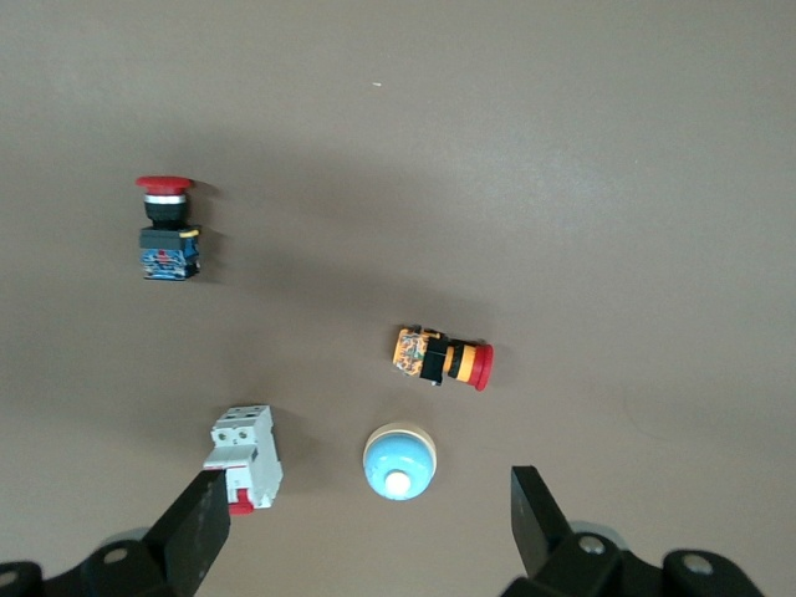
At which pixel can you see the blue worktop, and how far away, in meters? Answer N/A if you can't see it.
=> N/A
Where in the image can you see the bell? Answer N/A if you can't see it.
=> (399, 462)
